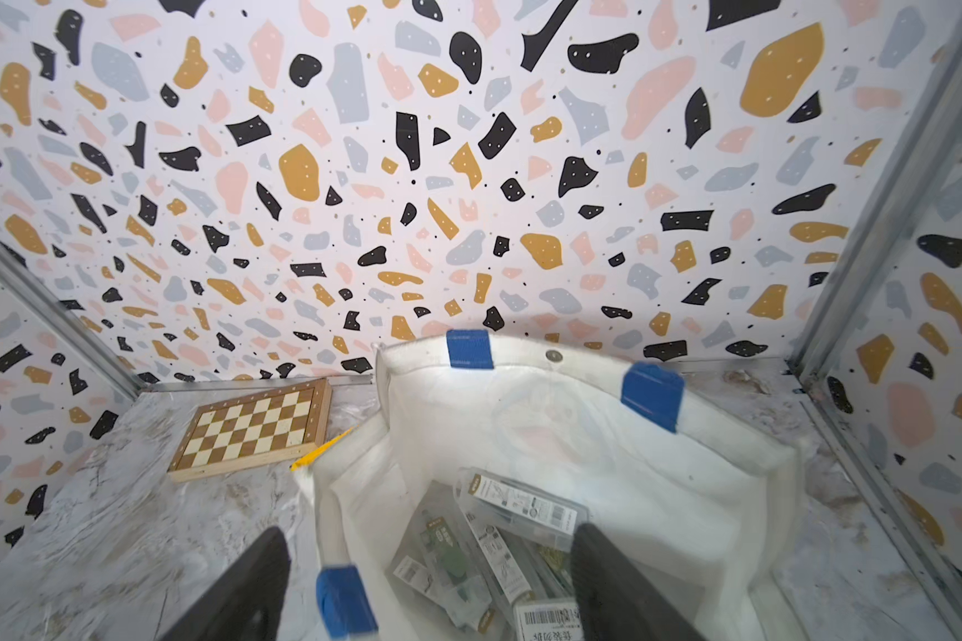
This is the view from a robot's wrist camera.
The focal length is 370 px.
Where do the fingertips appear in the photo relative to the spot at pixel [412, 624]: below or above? above
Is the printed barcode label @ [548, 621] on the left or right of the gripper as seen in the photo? right
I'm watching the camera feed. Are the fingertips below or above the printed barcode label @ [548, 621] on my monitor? above
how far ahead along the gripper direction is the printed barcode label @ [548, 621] 13.0 cm
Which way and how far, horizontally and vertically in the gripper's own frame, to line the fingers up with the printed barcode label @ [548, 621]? right: 10.4 cm / down: 28.1 cm
